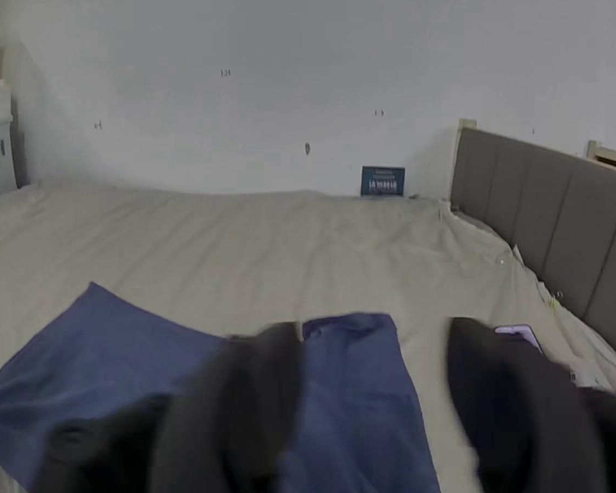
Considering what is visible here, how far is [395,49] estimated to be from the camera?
0.967 m

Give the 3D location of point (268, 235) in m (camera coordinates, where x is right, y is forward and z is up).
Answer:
(-0.108, 0.846, 0.028)

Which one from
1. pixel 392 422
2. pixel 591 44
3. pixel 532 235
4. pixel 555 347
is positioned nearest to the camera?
pixel 392 422

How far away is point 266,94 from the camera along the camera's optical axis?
1075 millimetres

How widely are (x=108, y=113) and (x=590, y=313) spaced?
1.715m

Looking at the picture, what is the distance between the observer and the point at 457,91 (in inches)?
40.13

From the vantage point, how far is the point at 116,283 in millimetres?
605

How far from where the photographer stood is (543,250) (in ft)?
1.768

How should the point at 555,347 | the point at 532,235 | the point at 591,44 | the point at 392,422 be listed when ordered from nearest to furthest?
the point at 392,422
the point at 555,347
the point at 532,235
the point at 591,44

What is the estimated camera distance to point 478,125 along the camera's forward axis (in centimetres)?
107.4

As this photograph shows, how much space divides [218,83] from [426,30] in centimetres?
83.7

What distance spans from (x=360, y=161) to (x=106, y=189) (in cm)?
110.5

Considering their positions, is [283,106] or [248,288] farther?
[283,106]

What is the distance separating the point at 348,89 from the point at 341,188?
0.395m

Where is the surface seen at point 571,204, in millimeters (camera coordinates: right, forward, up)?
(507, 447, 62)

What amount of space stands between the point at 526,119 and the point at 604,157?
52.0 centimetres

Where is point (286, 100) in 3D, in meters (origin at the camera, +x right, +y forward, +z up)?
(-0.098, 1.082, 0.542)

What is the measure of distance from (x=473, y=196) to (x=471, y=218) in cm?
8.8

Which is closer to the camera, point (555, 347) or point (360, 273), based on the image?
point (555, 347)

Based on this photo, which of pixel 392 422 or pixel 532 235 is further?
pixel 532 235

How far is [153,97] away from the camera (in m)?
1.090

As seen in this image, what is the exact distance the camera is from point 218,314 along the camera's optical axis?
555 mm

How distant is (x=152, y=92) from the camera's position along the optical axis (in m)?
1.083
